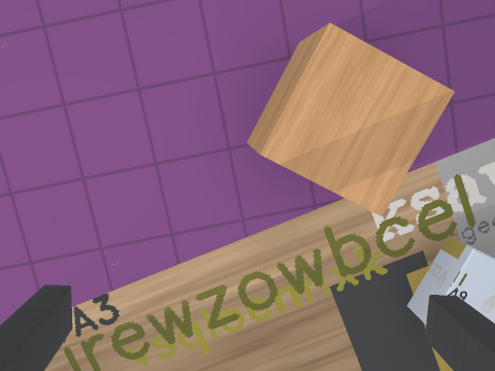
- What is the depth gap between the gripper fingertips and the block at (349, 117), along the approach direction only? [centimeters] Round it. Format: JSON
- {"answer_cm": 4}
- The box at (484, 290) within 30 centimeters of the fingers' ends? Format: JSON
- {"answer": true}
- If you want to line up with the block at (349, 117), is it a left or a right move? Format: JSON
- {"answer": "right"}
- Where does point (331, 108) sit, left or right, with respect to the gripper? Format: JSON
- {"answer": "right"}
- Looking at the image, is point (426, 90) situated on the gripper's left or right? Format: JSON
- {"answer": "right"}
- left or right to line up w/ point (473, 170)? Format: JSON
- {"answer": "right"}
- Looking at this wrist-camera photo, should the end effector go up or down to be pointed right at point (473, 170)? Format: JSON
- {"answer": "up"}
